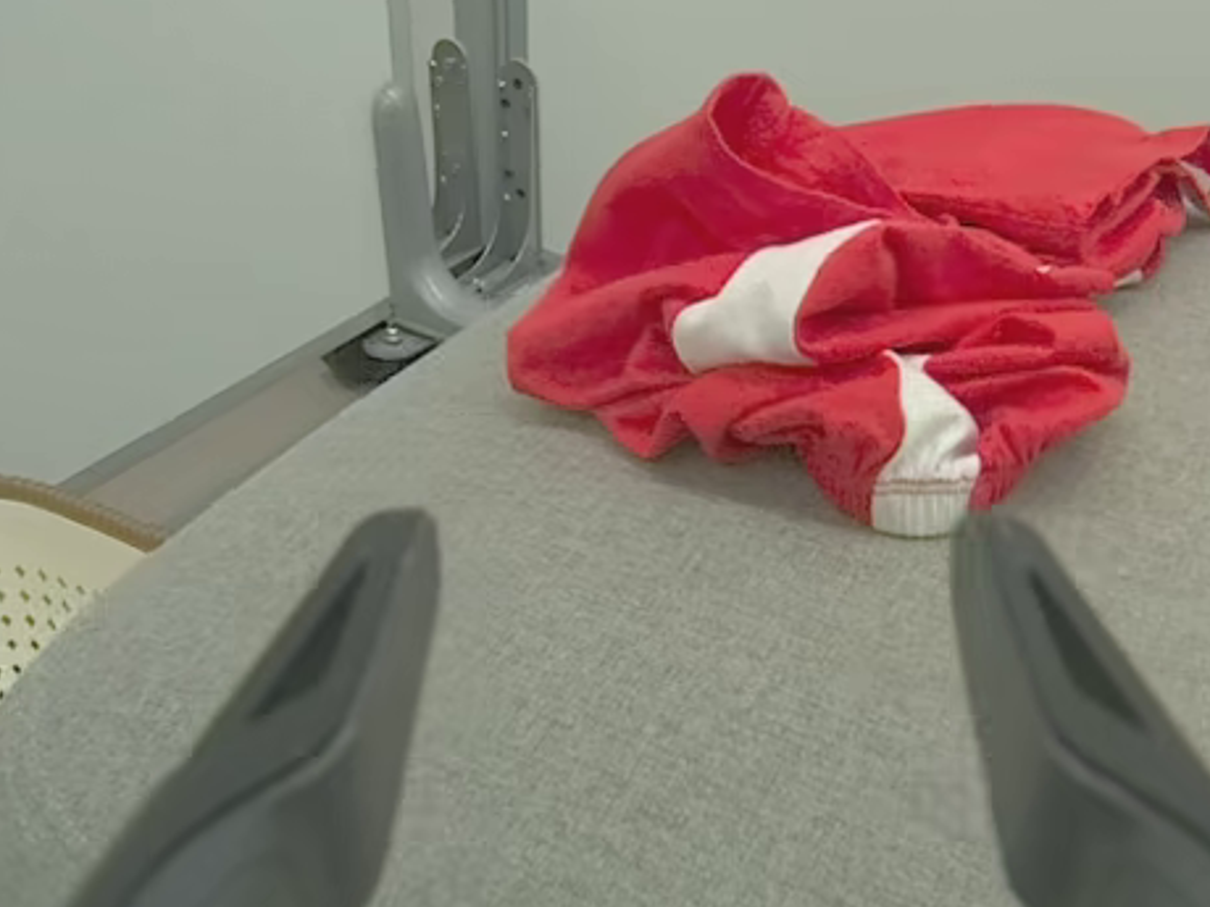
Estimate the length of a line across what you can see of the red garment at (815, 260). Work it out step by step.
Real span ≈ 14.5 cm
Opposite edges: (595, 192), (1123, 355)
Span in pixels = √((1123 - 595)² + (355 - 192)²) = 553 px
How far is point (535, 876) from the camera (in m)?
0.243
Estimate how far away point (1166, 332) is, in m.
0.396
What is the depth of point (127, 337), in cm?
81.1
